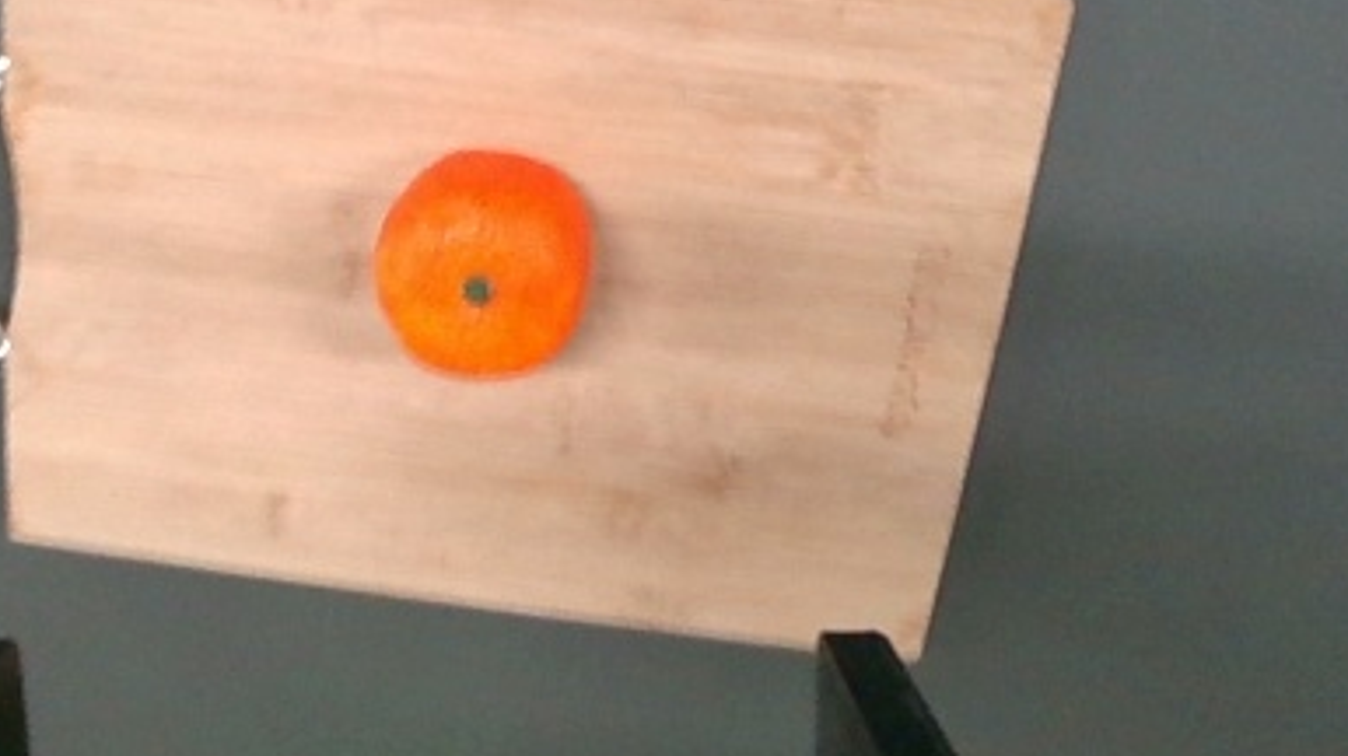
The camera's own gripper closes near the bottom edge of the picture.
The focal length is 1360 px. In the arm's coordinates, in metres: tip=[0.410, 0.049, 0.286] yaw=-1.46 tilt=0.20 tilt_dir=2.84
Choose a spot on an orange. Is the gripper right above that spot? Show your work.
Orange: at (488, 232)
Spot straight below the gripper: (543, 199)
Error right in the image ~ -0.015 m
Error up in the image ~ -0.005 m
Image right, in the arm's axes = (cos(yaw), sin(yaw)) = (cos(-1.46), sin(-1.46)) = (0.111, -0.994)
Image up, in the arm's axes = (-sin(yaw), cos(yaw)) = (0.994, 0.111)
Move = error right * image right + error up * image up = -0.015 * (0.111, -0.994) + (-0.005) * (0.994, 0.111) = (-0.007, 0.014) m
New position = tip + move = (0.410, 0.049) + (-0.007, 0.014) = (0.403, 0.063) m
Distance to move = sqrt((-0.007)**2 + 0.014**2) = 0.016 m
Lined up (within 0.02 m)? 0.016 < 0.02, so yes
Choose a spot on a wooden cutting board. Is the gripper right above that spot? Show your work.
Wooden cutting board: at (800, 134)
Spot straight below the gripper: (543, 199)
Error right in the image ~ 0.078 m
Error up in the image ~ 0.011 m
Image right, in the arm's axes = (cos(yaw), sin(yaw)) = (cos(-1.46), sin(-1.46)) = (0.111, -0.994)
Image up, in the arm's axes = (-sin(yaw), cos(yaw)) = (0.994, 0.111)
Move = error right * image right + error up * image up = 0.078 * (0.111, -0.994) + 0.011 * (0.994, 0.111) = (0.020, -0.076) m
New position = tip + move = (0.410, 0.049) + (0.020, -0.076) = (0.430, -0.027) m
Distance to move = sqrt(0.020**2 + (-0.076)**2) = 0.079 m
Lined up (within 0.02 m)? 0.079 >= 0.02, so no
